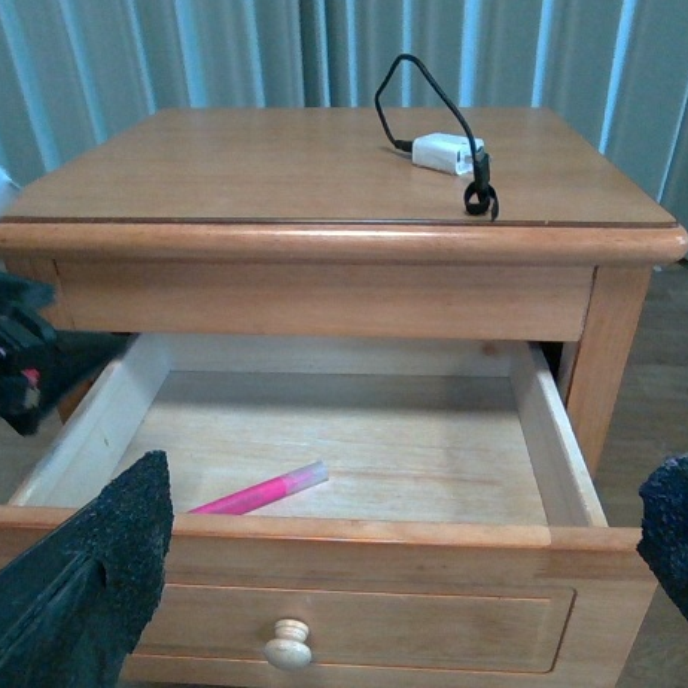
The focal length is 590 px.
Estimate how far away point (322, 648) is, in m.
0.331
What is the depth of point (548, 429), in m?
0.423
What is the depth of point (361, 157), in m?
0.522
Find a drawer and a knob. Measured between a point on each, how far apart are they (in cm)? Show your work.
Drawer: pixel (456, 557), depth ≈ 28.4 cm
Knob: pixel (286, 651), depth ≈ 30.4 cm
Gap across the image ≈ 10.1 cm
Depth gap = 30.4 − 28.4 = 2.0 cm
Total distance = √(gap across the image² + depth gap²) = √(10.1² + 2.0²) = 10.3 cm
